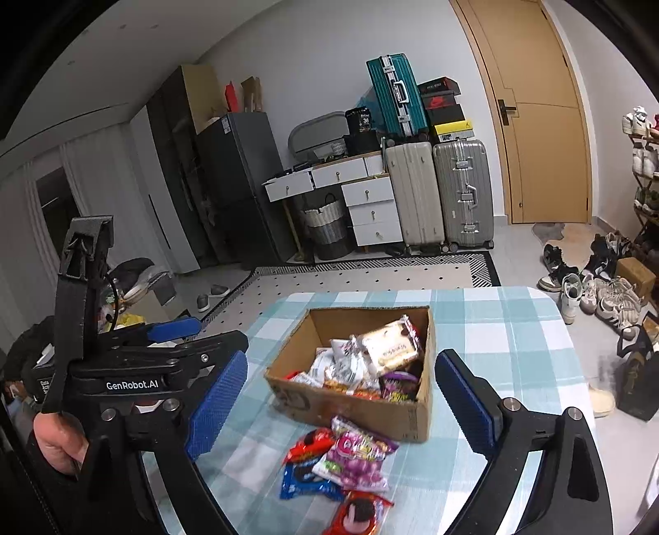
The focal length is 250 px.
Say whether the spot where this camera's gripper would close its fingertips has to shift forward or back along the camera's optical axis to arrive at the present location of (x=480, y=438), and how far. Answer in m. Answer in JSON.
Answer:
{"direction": "back", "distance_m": 0.065}

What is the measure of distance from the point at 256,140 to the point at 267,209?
722mm

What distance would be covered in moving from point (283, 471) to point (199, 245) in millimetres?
3238

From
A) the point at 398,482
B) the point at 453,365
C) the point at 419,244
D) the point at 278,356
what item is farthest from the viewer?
the point at 419,244

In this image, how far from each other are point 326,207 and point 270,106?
4.479 feet

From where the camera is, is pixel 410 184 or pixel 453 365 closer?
pixel 453 365

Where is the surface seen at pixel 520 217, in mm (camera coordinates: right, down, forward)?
(1709, -636, 1912)

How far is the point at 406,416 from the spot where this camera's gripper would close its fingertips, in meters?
0.18

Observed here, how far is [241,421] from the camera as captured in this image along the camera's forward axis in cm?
39.1

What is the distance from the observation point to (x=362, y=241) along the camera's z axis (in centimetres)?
208.6

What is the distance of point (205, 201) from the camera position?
2.47 meters

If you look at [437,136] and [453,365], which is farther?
[437,136]

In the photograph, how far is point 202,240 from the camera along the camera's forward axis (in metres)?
2.84

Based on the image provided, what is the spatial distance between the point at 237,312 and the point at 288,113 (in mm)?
1976

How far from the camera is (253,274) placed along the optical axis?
2452 mm

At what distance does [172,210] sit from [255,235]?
1485mm

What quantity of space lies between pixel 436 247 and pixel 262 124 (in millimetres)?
2049

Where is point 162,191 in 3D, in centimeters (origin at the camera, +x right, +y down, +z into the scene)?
(-238.1, -123.5, 256.4)

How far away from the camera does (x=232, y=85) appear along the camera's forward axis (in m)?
1.92

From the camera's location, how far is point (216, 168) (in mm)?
2107

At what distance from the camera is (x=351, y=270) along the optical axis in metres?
1.98

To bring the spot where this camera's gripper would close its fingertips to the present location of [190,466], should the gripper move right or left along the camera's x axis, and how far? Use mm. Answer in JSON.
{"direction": "left", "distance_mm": 41}

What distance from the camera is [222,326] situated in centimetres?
174.8

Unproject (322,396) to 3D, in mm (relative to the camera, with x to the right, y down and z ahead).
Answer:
(-23, 135, 281)

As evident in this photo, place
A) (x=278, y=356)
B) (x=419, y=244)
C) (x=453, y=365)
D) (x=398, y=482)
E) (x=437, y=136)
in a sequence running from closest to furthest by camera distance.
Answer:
(x=453, y=365) < (x=398, y=482) < (x=278, y=356) < (x=437, y=136) < (x=419, y=244)

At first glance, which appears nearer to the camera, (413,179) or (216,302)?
(413,179)

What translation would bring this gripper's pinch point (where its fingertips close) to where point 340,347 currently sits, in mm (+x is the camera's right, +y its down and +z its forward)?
(-3, 58, 238)
